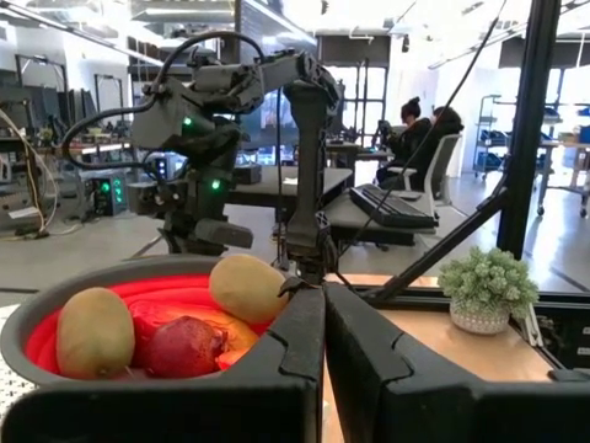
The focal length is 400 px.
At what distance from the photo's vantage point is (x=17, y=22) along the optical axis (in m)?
5.142

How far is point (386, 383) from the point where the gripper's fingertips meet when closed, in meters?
0.052

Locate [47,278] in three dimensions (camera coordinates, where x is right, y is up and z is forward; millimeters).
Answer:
(-1899, -438, 2971)

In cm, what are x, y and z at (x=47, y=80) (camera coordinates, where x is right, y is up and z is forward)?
(-333.3, 189.5, 523.1)

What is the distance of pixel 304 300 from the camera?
0.090 metres

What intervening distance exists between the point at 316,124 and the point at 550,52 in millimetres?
389

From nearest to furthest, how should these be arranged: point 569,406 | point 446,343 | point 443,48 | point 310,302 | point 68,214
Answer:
point 569,406 < point 310,302 < point 446,343 < point 68,214 < point 443,48

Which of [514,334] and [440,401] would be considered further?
[514,334]

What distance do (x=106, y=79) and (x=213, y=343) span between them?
20.418 ft

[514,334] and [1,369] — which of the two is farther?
[514,334]

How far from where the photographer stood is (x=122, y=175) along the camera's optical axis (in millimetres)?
5165

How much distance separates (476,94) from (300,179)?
5.331m

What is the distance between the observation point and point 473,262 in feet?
2.149

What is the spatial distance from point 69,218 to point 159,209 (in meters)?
4.841

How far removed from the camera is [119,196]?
4.931 meters

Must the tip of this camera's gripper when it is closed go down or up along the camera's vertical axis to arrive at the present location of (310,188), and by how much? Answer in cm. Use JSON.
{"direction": "up", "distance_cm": 7.9}

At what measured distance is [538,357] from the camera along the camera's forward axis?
61.5 cm

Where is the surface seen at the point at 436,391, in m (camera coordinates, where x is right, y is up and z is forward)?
(0.015, -0.019, 0.044)

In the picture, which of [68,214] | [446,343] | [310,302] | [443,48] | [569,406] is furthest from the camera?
[443,48]

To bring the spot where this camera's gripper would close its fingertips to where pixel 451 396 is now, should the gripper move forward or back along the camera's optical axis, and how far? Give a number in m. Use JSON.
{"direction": "back", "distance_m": 0.069}

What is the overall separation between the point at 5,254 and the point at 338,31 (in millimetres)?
4607

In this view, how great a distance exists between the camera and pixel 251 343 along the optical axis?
11.54 inches

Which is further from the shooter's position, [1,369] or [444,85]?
[444,85]

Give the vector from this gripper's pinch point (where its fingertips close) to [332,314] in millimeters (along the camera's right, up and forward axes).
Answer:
(1, 0, -22)

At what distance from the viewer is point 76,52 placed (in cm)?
541.4

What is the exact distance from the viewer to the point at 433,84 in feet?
17.794

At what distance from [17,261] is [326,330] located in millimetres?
3987
